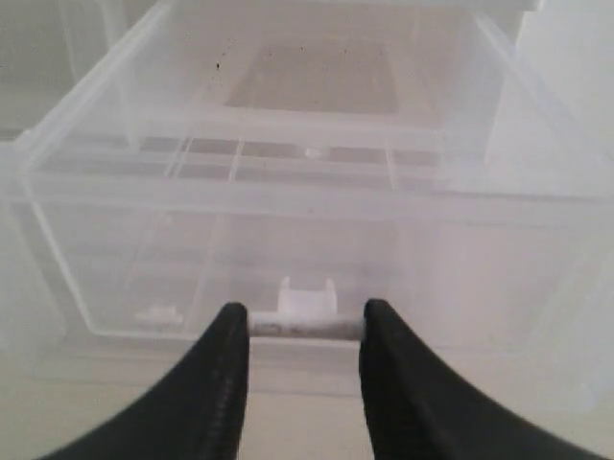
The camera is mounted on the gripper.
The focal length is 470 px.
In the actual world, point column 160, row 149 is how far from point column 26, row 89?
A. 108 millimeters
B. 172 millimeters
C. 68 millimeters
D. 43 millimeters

C.

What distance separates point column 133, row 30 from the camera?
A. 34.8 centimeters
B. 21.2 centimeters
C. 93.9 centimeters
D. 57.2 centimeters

B.

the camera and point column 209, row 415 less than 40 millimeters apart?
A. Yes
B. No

B.

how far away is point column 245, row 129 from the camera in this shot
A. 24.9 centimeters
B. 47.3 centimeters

A.

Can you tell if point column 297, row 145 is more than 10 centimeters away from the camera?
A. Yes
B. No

A.

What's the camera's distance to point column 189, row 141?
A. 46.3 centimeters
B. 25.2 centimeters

B.

